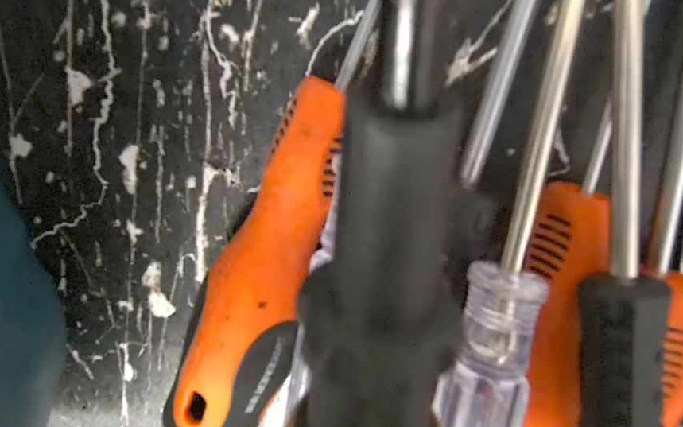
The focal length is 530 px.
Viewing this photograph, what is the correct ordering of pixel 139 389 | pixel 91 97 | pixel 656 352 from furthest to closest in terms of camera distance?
pixel 139 389 > pixel 91 97 > pixel 656 352

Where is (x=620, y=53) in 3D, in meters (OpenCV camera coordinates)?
(0.054, -0.029, 0.100)

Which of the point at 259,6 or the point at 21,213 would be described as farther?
the point at 21,213

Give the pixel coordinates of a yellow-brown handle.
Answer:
(377, 289)

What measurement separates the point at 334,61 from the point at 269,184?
0.029 metres

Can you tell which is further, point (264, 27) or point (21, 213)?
point (21, 213)

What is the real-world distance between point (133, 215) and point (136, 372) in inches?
1.66

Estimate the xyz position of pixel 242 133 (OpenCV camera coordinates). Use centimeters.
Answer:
(-2.2, -1.7, 12.3)

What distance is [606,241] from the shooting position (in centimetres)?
10.4

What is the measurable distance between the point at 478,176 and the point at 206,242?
67 mm

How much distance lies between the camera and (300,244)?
11.0 cm

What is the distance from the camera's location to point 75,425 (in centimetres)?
15.7

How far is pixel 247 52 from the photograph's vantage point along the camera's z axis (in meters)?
0.118

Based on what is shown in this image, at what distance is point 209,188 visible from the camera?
0.129m

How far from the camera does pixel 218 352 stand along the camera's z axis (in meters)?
0.112

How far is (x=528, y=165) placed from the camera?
109 millimetres

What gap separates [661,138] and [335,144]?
70 millimetres

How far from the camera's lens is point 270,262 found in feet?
0.363
